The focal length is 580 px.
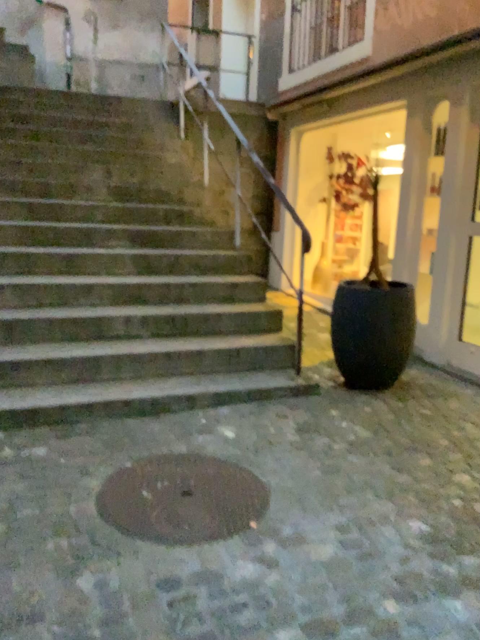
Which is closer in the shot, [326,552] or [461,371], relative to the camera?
[326,552]

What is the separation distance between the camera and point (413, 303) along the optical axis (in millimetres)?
3780

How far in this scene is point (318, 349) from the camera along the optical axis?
4.46 m

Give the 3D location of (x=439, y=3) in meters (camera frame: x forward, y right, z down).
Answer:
(4.14, 1.44, -2.28)

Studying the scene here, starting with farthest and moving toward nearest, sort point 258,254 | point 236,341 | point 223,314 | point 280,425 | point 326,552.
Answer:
point 258,254
point 223,314
point 236,341
point 280,425
point 326,552

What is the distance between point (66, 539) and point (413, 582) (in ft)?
4.04

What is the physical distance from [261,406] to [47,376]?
1257 mm

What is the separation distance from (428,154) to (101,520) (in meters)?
3.53

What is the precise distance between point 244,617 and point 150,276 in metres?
2.78

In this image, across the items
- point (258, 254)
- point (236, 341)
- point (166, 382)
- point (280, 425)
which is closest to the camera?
point (280, 425)

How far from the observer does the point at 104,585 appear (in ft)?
6.28

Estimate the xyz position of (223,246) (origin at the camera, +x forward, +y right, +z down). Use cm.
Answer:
(471, -14, -59)

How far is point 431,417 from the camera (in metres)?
3.42

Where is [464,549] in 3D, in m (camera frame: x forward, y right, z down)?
(2.16, 0.82, 0.84)

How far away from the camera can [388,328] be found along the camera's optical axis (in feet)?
11.9

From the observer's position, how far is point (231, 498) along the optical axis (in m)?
2.51

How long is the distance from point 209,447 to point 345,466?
2.22 ft

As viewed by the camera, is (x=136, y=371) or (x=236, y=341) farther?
(x=236, y=341)

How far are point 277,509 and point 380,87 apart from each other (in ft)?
11.7

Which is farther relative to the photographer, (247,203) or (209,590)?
(247,203)

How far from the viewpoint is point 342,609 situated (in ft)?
6.06

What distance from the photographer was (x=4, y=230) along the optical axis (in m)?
4.24

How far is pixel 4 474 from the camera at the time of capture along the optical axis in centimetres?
260
